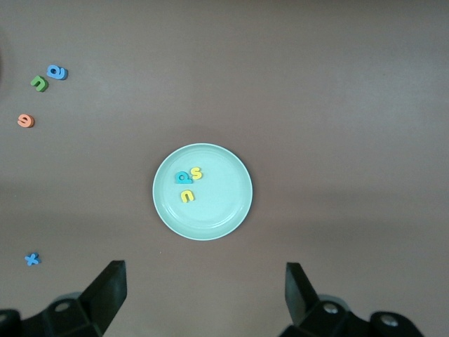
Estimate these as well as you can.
Q: The blue plate located at (x=222, y=193) within 0.7 m of the fingers' ends?
A: yep
